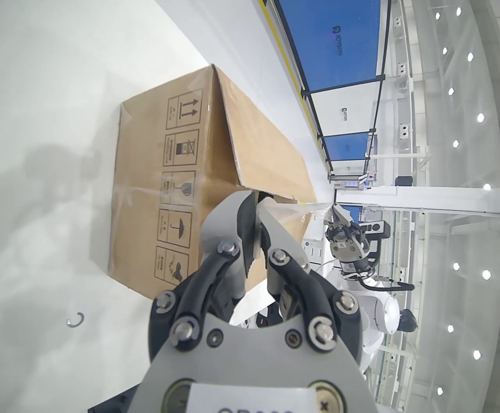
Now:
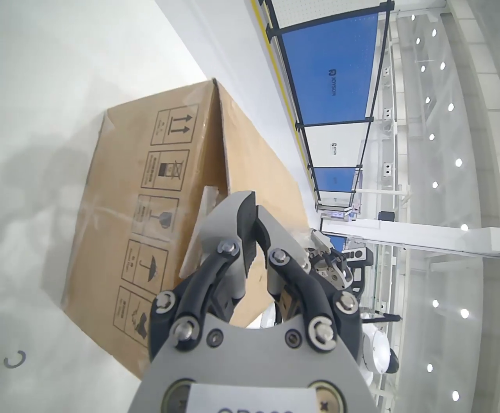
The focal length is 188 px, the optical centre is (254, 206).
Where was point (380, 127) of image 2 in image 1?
[395, 85]
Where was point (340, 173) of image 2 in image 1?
[352, 139]
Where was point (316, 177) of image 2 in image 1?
[326, 147]
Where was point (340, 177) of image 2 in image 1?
[352, 144]
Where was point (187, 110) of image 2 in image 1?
[193, 94]
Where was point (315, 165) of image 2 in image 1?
[324, 134]
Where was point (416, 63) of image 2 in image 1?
[430, 10]
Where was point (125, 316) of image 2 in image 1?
[163, 268]
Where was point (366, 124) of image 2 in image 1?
[377, 83]
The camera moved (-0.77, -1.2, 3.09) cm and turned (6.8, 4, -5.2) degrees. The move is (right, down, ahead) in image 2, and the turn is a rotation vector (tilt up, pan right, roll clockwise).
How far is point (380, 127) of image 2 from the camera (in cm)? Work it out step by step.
In image 1: (395, 85)
Lens distortion: too large to triangulate
Estimated depth: about 504.8 cm
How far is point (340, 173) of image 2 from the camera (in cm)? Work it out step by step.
In image 1: (352, 139)
Lens distortion: small
Corrected for the turn = (352, 139) rotated by (-6.8, -4, 5.2) degrees = (337, 173)
Disparity in x = 337 - 340 = -3 px, too small to triangulate
Estimated depth: about 414.4 cm
